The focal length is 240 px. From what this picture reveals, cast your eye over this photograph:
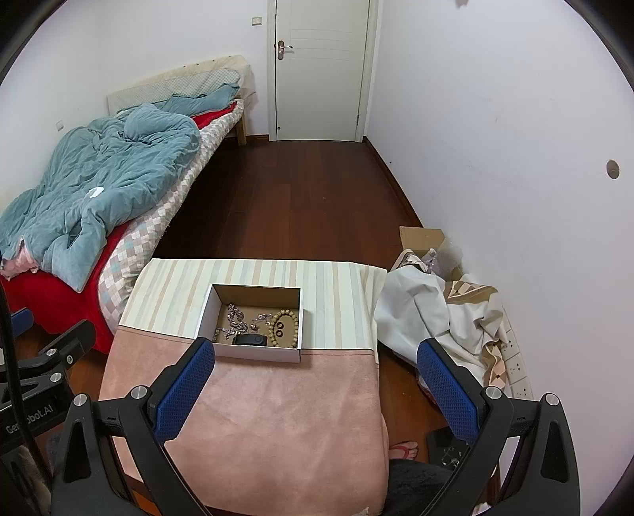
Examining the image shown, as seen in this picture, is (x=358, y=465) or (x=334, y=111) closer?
(x=358, y=465)

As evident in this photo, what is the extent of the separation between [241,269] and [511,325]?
2.811 ft

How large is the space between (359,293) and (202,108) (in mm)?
1888

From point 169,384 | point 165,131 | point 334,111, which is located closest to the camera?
point 169,384

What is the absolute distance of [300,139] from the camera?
2223 mm

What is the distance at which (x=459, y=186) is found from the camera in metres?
0.884

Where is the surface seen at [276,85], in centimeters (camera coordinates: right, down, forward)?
(-35.1, -167.4, 174.2)

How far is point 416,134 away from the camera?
3.952 ft

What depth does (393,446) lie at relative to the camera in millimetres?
647

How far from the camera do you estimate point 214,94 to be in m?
1.527

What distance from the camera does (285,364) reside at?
421 mm

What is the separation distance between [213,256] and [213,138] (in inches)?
27.52

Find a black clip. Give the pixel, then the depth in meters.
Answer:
(249,340), 0.391 meters

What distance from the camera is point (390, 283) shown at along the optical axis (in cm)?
90.0

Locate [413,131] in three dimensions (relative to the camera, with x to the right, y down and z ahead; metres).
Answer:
(0.593, -0.834, 1.222)

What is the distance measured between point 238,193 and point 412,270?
122.4 centimetres

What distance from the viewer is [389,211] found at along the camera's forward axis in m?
1.489

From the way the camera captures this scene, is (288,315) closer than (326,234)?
Yes

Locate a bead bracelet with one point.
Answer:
(288, 328)
